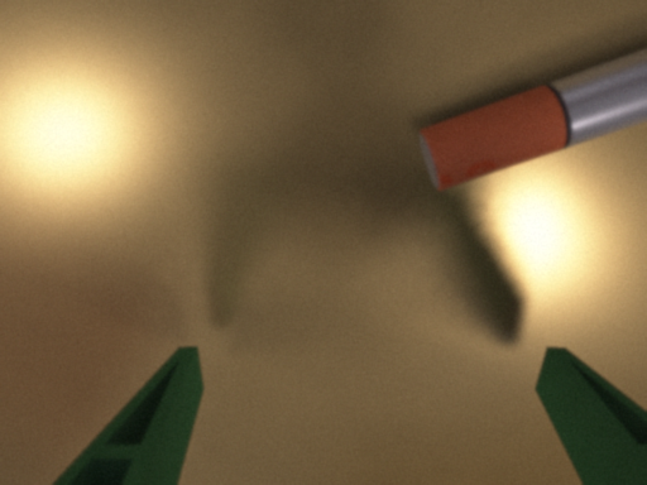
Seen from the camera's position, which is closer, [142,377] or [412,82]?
[412,82]

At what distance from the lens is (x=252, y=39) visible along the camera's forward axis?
7.2cm

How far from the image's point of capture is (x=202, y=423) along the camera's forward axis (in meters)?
0.108

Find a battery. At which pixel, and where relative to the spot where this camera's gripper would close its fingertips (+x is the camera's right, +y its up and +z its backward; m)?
(537,121), offset (0.022, 0.042, 0.021)

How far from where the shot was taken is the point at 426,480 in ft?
0.379

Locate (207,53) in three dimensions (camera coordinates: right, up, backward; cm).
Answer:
(-1.9, 3.0, -7.3)

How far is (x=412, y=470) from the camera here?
0.114 meters

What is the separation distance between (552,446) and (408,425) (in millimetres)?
36

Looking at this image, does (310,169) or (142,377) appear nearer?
(310,169)

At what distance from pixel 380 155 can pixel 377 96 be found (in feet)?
0.033

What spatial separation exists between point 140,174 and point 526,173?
0.226 ft

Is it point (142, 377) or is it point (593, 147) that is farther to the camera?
point (142, 377)

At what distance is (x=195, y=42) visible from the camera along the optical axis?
0.238 feet

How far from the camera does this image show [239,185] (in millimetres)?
83

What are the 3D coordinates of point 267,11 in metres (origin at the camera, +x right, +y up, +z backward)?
(-0.009, 0.036, -0.071)

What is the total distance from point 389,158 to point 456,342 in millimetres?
43

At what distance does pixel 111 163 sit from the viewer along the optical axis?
0.267 ft

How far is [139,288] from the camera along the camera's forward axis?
92mm
